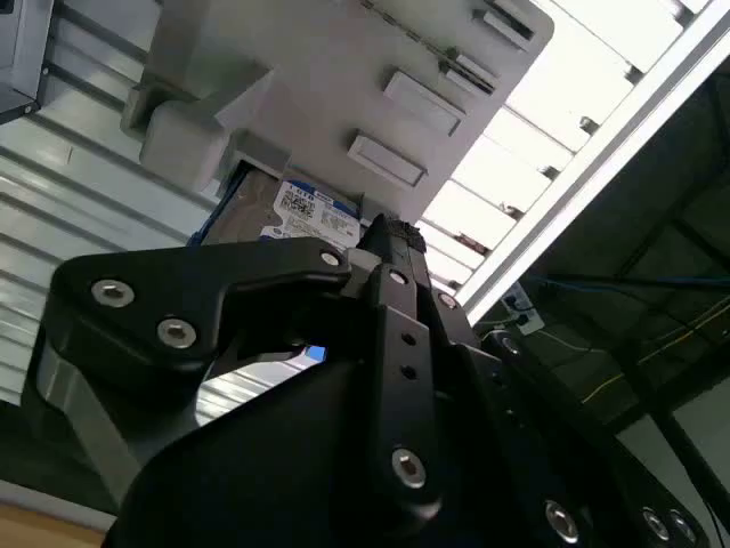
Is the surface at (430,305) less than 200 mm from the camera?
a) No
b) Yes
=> b)
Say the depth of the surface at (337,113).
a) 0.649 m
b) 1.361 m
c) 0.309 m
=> c)
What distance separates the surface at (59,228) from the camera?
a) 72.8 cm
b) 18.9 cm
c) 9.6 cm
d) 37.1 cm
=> d)
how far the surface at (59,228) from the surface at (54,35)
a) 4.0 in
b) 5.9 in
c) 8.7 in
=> b)
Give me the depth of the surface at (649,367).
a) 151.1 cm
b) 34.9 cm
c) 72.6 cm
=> a)
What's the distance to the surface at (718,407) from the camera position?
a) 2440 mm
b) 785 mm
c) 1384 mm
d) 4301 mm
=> c)
